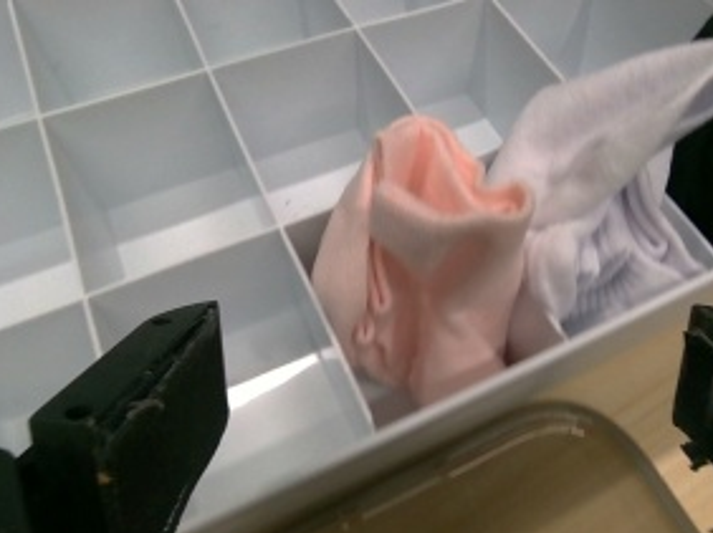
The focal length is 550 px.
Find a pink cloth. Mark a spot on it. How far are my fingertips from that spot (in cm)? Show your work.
Where the fingertips would meet: at (448, 339), depth ≈ 11.4 cm
Pink cloth: at (418, 266), depth ≈ 14.7 cm
Forward = object depth - fingertip depth = 14.7 - 11.4 = 3.3 cm
Right of the fingertips ≈ -0.5 cm
Down from the fingertips ≈ -1.7 cm
Straight-line distance = √(forward² + right² + down²) = √(3.3² + (-0.5)² + (-1.7)²) = 3.7 cm
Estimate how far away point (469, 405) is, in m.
0.135
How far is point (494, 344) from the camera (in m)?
0.169
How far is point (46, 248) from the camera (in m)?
0.229
